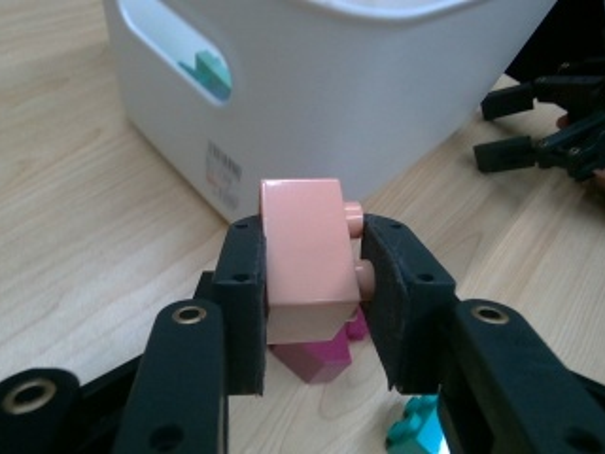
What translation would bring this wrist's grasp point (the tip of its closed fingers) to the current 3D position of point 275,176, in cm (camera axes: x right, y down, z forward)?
(-1.4, -3.0, 7.0)

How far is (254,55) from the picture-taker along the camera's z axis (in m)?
0.144

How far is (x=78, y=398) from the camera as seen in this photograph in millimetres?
55

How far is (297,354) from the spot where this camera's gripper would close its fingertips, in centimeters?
9.2

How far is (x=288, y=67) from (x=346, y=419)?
161 mm

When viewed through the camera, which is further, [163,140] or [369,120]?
[163,140]

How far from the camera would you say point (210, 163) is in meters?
0.207

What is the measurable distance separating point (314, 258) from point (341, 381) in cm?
13.9

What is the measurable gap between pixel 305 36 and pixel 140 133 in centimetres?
18.2

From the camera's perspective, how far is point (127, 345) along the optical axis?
19.3 centimetres

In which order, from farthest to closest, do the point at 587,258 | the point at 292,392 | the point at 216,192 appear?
1. the point at 587,258
2. the point at 216,192
3. the point at 292,392

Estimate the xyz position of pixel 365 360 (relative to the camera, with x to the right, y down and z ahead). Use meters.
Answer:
(0.033, 0.070, 0.219)

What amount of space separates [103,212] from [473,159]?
284 mm

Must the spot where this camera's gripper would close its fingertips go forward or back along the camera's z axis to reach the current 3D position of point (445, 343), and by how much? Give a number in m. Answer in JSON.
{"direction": "back", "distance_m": 0.040}

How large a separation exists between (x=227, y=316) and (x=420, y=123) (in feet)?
0.644

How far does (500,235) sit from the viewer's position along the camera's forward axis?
0.300m

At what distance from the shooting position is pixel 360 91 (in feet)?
0.490

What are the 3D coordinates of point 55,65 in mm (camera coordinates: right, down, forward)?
(-184, -120, 292)

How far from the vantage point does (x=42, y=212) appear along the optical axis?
221mm

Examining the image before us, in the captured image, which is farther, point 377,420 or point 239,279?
point 377,420

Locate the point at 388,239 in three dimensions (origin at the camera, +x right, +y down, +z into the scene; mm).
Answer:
(19, 3, 91)

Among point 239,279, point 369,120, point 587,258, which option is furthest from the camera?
point 587,258

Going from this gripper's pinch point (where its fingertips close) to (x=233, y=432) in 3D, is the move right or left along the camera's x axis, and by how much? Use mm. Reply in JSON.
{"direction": "left", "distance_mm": 33}

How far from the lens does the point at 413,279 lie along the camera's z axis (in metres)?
0.075

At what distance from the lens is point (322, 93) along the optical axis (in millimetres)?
145

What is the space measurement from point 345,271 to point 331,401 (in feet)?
0.443
